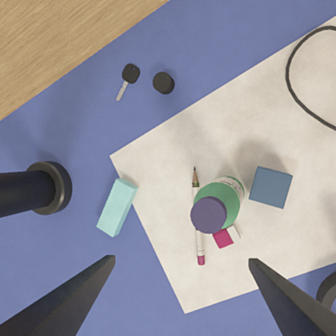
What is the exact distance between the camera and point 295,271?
30.2cm

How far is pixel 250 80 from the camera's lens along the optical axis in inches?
12.20

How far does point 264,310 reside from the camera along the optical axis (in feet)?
1.046

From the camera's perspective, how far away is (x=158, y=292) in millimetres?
373

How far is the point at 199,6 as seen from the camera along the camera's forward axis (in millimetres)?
329

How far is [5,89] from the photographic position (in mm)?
1528

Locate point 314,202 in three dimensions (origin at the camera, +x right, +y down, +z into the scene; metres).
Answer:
(0.181, 0.043, 0.290)

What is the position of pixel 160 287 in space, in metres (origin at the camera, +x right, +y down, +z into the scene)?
(-0.010, 0.181, 0.371)

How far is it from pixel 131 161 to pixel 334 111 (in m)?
0.277

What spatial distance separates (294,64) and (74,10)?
55.52 inches

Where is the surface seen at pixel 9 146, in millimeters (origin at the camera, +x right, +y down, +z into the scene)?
(-287, -39, 464)

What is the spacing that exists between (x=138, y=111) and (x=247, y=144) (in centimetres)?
16.6

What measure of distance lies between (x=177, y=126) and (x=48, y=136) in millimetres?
232

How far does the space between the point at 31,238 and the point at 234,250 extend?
36.0 cm

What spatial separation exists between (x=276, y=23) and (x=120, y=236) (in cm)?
36.8

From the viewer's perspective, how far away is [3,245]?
482 millimetres

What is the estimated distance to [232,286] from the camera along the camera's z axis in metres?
0.331

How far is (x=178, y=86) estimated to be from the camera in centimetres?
34.5
